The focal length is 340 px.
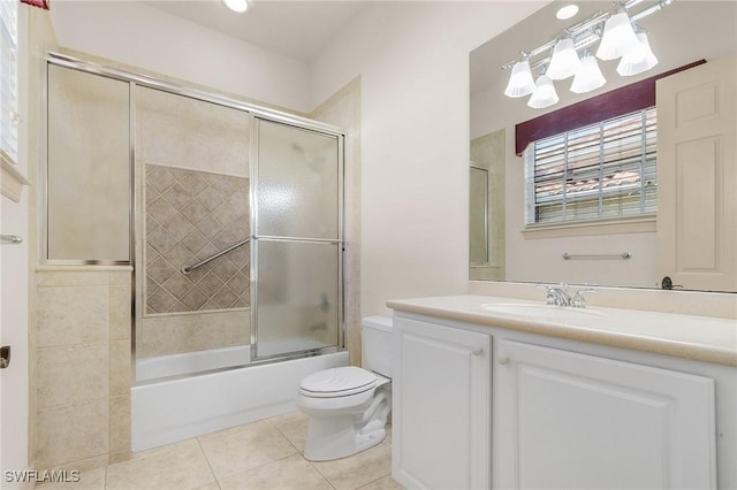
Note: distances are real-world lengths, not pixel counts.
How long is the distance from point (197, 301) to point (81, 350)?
1035 millimetres

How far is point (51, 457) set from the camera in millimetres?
1576

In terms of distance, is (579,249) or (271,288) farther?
(271,288)

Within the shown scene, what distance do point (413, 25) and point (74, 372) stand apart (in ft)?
8.62

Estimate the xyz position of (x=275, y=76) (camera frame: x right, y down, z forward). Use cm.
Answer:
(-85, -154, 312)

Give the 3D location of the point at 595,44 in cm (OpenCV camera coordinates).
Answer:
(89, -79, 134)

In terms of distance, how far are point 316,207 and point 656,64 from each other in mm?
1990

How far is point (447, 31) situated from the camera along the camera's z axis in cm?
189

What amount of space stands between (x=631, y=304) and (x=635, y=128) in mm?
632

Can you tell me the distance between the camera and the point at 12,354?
4.07 ft

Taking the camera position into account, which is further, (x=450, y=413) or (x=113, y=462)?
(x=113, y=462)

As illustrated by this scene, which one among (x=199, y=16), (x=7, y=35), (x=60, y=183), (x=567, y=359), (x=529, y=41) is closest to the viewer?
(x=567, y=359)

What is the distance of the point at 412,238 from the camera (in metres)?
2.10

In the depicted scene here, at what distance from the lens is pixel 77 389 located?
1633 millimetres

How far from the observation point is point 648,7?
1.20 meters

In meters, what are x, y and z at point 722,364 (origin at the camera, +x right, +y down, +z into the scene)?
(0.70, 0.24, 0.68)

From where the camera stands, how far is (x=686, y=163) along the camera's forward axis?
3.60ft

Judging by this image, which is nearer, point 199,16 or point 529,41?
point 529,41

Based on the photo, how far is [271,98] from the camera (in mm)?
3102

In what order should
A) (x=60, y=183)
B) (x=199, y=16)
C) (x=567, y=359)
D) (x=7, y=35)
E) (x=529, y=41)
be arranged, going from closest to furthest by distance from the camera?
(x=567, y=359)
(x=7, y=35)
(x=529, y=41)
(x=60, y=183)
(x=199, y=16)

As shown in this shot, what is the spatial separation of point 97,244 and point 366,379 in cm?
165

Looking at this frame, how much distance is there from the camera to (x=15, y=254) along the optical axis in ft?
4.23

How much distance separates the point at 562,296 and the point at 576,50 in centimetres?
101
